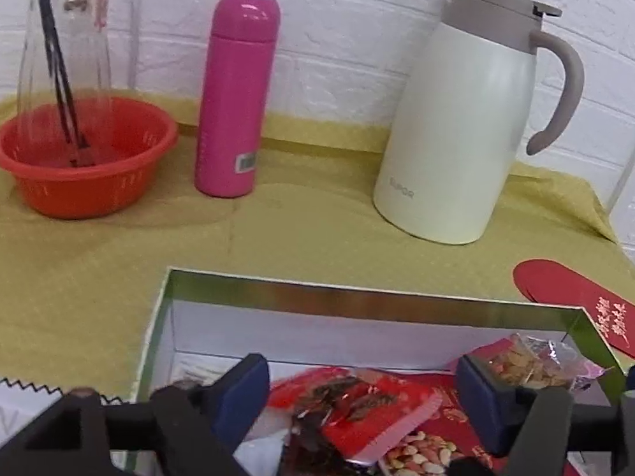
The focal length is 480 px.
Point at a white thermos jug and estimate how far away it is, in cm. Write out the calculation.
Pixel: (468, 111)
Edge pixels: (404, 84), (544, 149)
Apparent size = sqrt((544 - 404)^2 + (149 - 84)^2) = 154 px
Physical size: about 14.9 cm
Depth = focal length * physical size / apparent size = 480 * 14.9 / 154 = 46.4 cm
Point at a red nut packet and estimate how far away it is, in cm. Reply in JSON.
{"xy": [421, 458], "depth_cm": 21.5}
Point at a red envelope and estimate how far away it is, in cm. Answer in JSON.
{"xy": [614, 322], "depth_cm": 44.4}
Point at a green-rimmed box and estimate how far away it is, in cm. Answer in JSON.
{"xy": [366, 292], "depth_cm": 27.6}
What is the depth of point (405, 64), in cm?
50.1
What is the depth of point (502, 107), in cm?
42.3
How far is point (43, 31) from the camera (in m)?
0.28
